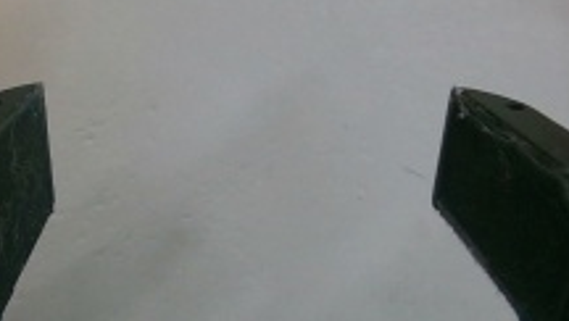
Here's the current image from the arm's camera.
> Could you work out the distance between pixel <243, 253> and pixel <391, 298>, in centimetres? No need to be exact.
They're about 4 centimetres apart.
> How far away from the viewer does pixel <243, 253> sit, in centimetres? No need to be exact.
Pixel <243, 253> sits about 15 centimetres away.
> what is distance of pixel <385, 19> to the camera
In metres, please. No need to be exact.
Its depth is about 0.19 metres.
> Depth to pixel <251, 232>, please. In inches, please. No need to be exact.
That's 6 inches.
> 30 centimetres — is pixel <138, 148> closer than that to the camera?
yes
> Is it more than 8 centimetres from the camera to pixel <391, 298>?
yes
